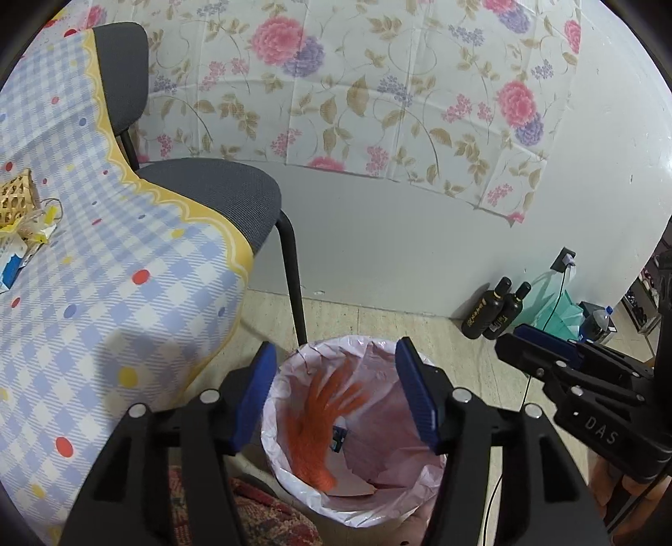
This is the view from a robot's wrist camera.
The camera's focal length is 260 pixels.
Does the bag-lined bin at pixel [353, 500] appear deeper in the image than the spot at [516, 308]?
nope
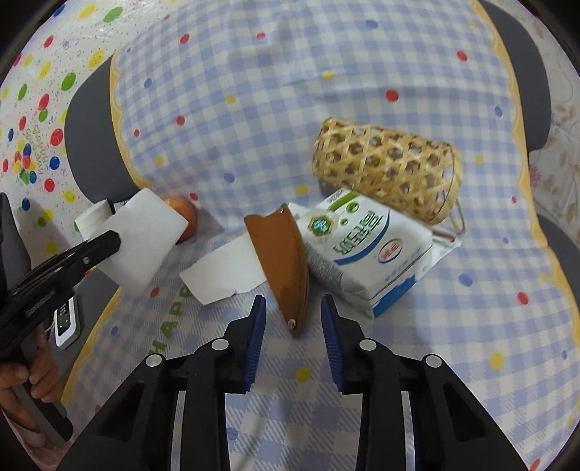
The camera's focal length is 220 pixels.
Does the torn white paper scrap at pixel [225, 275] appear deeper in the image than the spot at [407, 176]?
yep
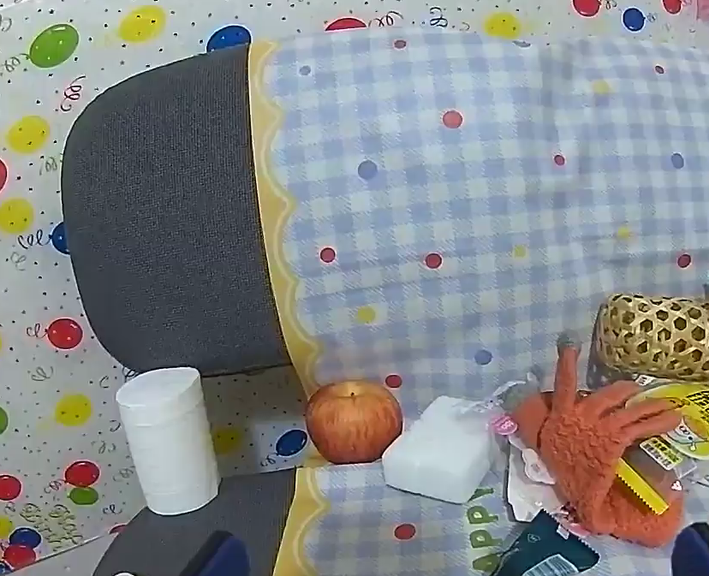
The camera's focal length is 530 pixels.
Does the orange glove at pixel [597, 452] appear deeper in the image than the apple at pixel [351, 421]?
nope
